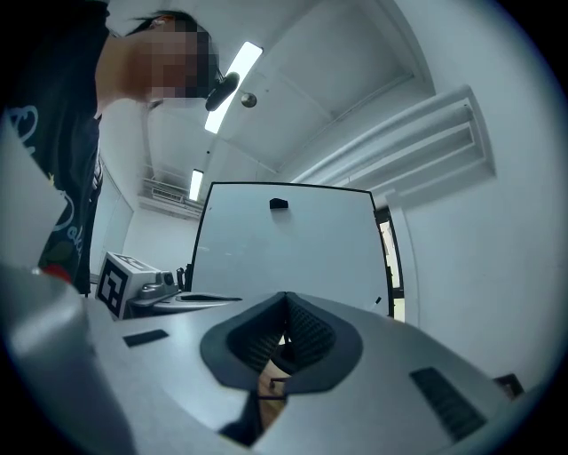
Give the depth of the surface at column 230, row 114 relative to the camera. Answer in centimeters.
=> 166.7 centimeters
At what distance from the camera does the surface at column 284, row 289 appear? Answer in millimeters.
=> 669 millimeters
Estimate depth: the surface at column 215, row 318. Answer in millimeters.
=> 57 millimeters
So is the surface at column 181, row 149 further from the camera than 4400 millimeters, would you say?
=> nope
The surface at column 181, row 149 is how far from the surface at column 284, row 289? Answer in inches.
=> 130.5 inches
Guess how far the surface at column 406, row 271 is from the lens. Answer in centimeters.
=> 80.1 centimeters
